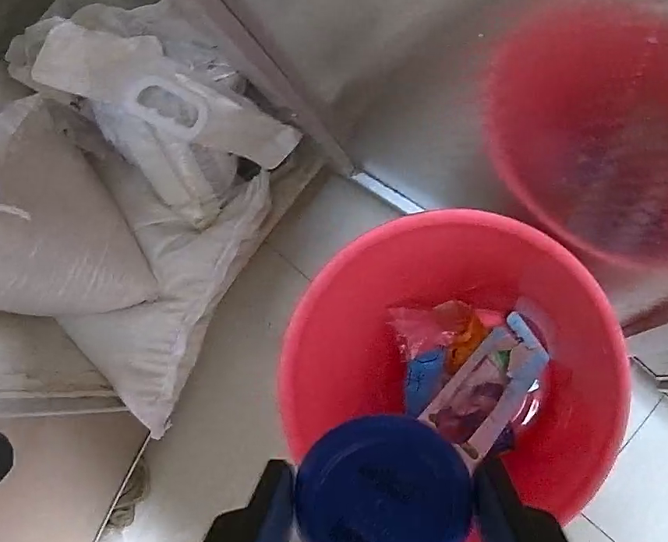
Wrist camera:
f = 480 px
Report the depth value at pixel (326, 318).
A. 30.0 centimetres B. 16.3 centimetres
A.
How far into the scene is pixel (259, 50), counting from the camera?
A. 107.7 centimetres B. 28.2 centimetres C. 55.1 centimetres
B.
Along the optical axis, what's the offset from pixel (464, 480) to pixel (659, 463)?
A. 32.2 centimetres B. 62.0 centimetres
A.
